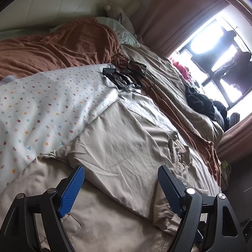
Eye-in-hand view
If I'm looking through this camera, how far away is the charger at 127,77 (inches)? Roughly 20.2 inches from the viewpoint.
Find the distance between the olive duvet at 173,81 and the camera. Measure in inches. About 40.5 inches.
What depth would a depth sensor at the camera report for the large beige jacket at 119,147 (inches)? 10.9 inches from the camera.
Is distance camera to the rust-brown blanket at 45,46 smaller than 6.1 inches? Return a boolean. False
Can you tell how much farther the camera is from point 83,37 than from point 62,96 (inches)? 7.9 inches, approximately.
